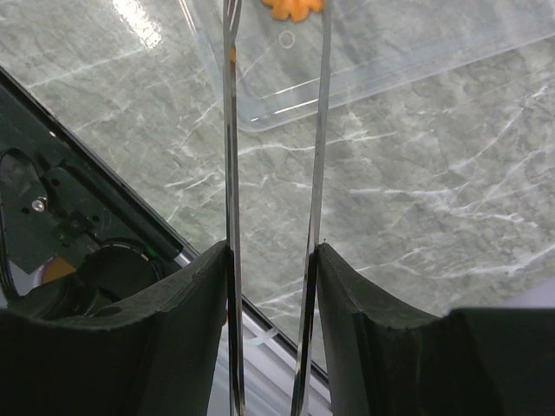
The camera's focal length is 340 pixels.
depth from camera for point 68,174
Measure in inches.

10.5

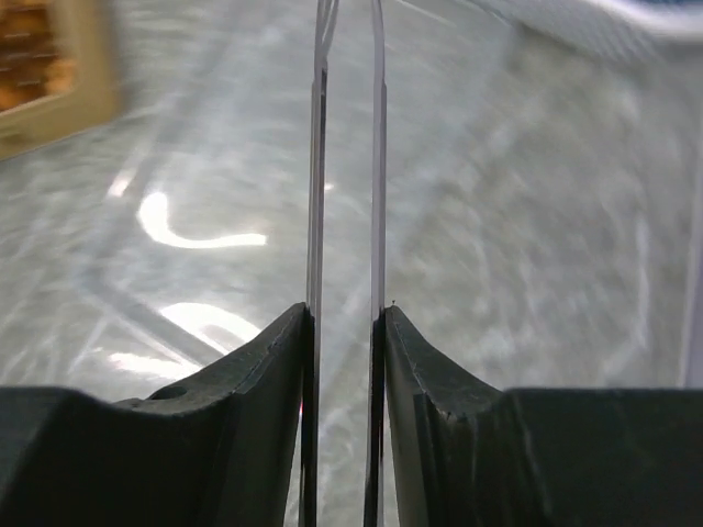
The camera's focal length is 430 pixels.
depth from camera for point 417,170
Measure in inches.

14.2

